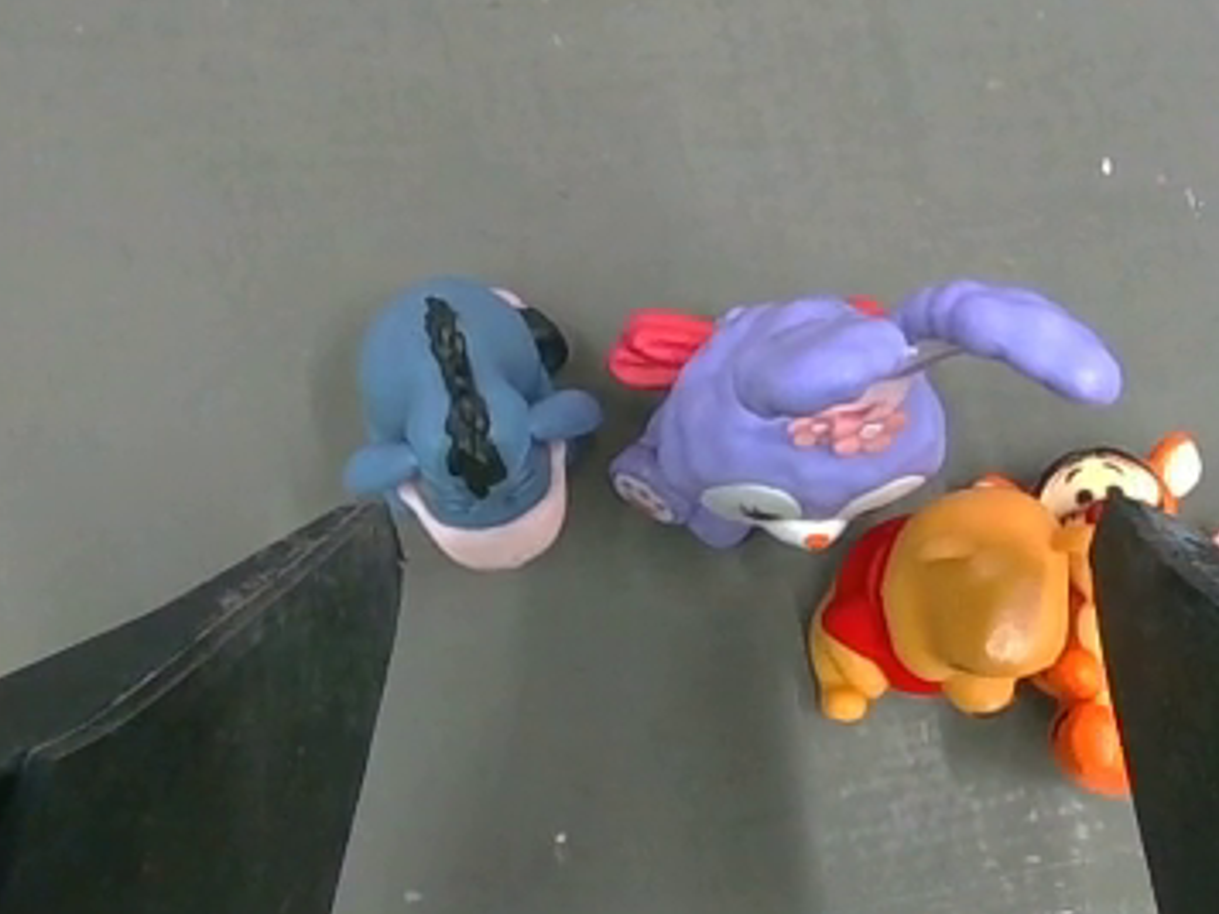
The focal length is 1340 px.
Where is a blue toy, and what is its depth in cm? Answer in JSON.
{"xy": [474, 422], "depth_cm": 16.0}
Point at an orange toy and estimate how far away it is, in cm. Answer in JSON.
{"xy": [953, 604], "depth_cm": 16.4}
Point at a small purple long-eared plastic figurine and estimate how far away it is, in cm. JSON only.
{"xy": [799, 422], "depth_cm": 15.1}
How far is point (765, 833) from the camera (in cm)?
19.2
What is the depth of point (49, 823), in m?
0.078
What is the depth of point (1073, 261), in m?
0.225
